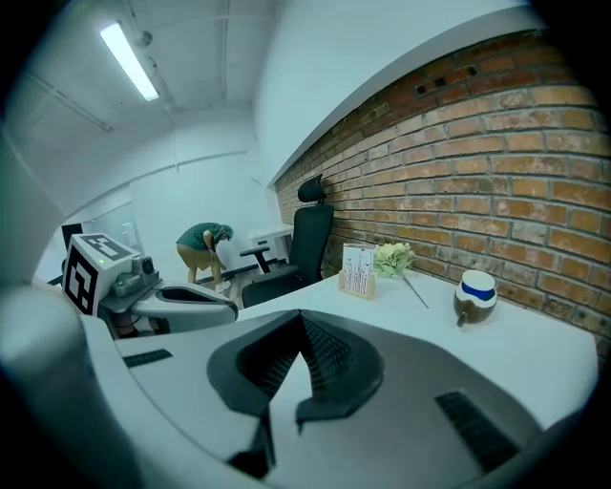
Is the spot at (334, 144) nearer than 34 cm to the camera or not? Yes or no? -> No.
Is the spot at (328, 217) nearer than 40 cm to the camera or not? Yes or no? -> No.
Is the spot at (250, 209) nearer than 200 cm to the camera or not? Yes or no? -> No.
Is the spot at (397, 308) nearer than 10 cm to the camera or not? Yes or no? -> No.
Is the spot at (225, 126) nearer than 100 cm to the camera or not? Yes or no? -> No.
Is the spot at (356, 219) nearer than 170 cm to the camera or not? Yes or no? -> Yes.
